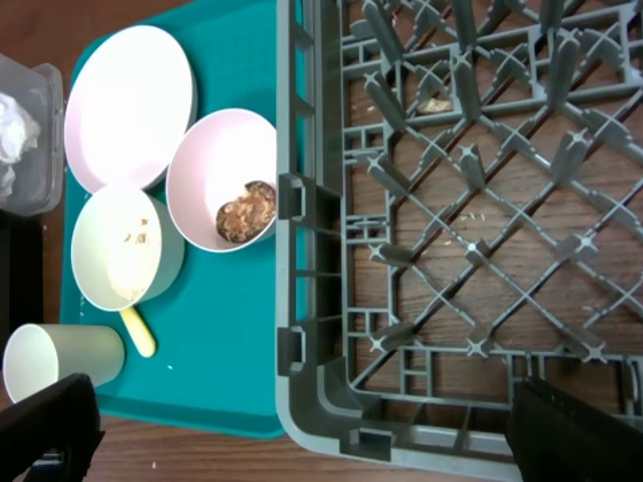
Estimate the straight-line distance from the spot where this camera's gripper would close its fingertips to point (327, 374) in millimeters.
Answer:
215

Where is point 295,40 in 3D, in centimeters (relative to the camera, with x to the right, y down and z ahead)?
(-1.8, -13.5, 29.0)

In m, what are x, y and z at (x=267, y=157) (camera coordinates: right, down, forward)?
(-0.047, -0.072, 0.372)

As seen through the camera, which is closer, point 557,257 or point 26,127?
point 557,257

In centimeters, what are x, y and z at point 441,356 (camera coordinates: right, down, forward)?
(8.6, 8.3, 31.6)

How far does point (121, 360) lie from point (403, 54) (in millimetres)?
389

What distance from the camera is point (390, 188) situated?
30.5cm

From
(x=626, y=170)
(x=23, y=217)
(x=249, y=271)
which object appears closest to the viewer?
(x=626, y=170)

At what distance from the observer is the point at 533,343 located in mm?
295

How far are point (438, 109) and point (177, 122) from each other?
0.259 m

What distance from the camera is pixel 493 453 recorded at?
0.230 m

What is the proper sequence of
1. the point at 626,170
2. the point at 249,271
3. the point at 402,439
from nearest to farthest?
1. the point at 402,439
2. the point at 626,170
3. the point at 249,271

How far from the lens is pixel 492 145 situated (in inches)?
12.51

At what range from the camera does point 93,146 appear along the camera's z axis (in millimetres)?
482

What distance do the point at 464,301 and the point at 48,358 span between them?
36.3 centimetres

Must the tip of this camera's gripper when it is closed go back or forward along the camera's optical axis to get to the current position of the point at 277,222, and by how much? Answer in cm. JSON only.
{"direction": "forward", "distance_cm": 17.5}

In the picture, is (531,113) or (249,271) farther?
(249,271)

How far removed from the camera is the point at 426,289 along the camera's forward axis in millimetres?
324

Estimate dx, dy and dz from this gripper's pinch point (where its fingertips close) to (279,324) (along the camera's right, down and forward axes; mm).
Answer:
(-21, 16, 169)

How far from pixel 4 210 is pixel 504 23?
545 millimetres

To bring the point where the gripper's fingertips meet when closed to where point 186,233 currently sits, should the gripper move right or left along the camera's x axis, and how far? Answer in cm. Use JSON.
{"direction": "left", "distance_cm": 11.0}

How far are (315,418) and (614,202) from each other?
0.226 m

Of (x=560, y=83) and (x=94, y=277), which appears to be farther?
(x=94, y=277)

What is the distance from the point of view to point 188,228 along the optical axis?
370 mm

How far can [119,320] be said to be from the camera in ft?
1.465

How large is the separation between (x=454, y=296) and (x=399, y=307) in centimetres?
4.1

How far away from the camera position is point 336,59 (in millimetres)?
347
